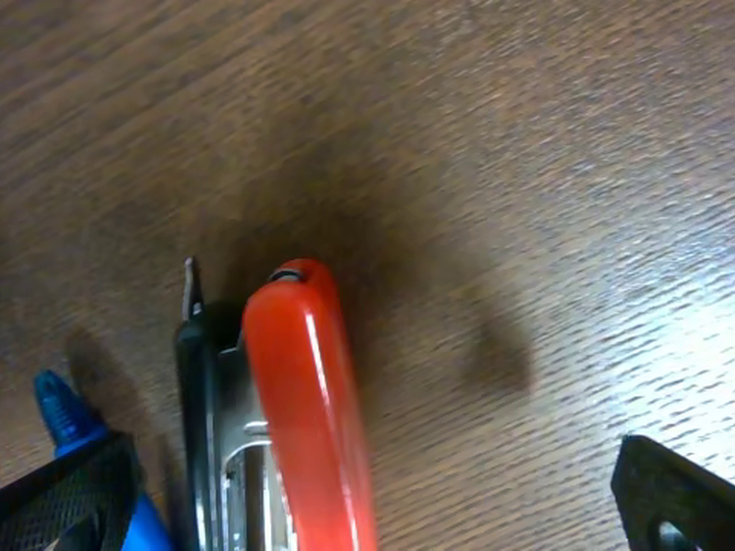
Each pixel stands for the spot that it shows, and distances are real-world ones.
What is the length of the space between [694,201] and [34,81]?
5.48 inches

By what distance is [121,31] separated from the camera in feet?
0.325

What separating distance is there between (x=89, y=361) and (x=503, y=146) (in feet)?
0.344

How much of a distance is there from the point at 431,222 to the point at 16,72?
9.0 cm

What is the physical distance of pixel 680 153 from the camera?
100 millimetres

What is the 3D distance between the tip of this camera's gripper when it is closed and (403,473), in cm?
3.0

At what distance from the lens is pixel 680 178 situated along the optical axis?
102 millimetres

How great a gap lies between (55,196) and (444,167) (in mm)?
83

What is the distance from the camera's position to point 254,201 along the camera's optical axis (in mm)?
106

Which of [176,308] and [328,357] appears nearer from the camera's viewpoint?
[328,357]

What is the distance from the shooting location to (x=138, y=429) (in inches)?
4.74

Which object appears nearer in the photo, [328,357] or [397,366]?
[328,357]

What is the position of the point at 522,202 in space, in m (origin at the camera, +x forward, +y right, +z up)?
(0.104, 0.033, 0.015)

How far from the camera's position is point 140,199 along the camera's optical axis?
10.7 cm

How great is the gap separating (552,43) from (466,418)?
0.272 feet

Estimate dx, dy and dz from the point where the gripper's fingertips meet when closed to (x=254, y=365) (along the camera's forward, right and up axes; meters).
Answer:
(-0.005, -0.022, 0.019)

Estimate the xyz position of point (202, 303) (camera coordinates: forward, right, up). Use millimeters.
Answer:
(110, -36, -6)

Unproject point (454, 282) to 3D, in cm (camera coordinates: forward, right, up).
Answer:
(10.9, 1.9, -0.2)

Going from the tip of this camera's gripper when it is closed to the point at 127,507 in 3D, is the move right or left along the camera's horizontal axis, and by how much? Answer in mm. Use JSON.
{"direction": "left", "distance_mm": 46}

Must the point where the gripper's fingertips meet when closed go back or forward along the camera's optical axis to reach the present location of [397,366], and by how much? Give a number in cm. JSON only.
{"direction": "forward", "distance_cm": 1.9}

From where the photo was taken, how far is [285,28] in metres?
0.098

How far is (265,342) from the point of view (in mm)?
88

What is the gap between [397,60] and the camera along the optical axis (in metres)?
0.098
